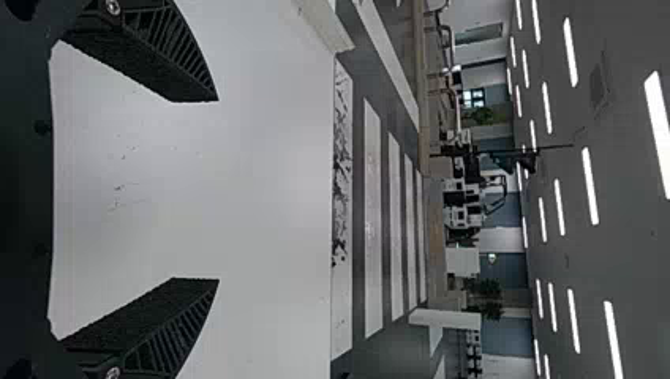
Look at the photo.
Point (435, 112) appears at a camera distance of 782 centimetres.
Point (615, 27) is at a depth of 421 centimetres.
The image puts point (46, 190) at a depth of 11 centimetres.
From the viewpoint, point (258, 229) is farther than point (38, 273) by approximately 30 centimetres.
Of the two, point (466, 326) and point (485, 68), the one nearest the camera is point (466, 326).
